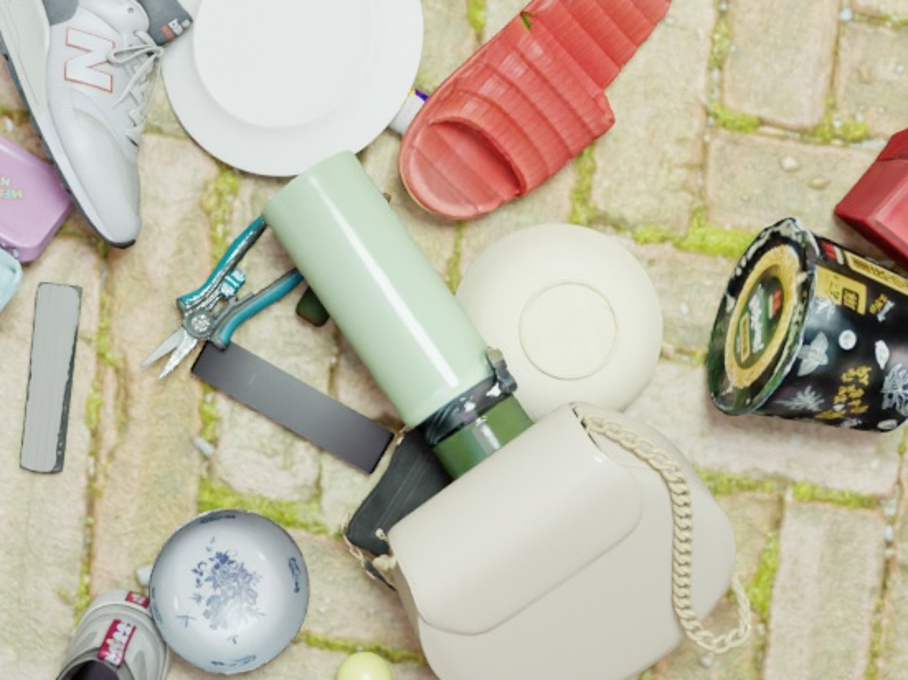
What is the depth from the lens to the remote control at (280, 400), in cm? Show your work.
Opposite edges: (199, 352), (383, 454)
Physical size parallel to the image plane ≈ 15.0 cm
Apparent size = √((383 − 199)² + (454 − 352)²) = 210 px
Focal length ≈ 1510 px
Distance = focal length × physical size ÷ apparent size = 1510 × 15.0 ÷ 210 = 107.9 cm
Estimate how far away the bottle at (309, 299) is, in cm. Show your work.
Opposite edges: (380, 193), (311, 326)
Physical size parallel to the image plane ≈ 10.5 cm
Apparent size = √((380 − 311)² + (326 − 193)²) = 150 px
Distance = focal length × physical size ÷ apparent size = 1510 × 10.5 ÷ 150 = 105.7 cm
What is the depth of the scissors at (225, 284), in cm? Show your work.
Opposite edges: (262, 215), (156, 376)
Physical size parallel to the image plane ≈ 13.6 cm
Apparent size = √((262 − 156)² + (376 − 215)²) = 193 px
Distance = focal length × physical size ÷ apparent size = 1510 × 13.6 ÷ 193 = 106.4 cm
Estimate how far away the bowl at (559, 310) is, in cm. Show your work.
Opposite edges: (462, 308), (661, 310)
Physical size parallel to the image plane ≈ 13.6 cm
Apparent size = √((661 − 462)² + (310 − 308)²) = 199 px
Distance = focal length × physical size ÷ apparent size = 1510 × 13.6 ÷ 199 = 103.2 cm
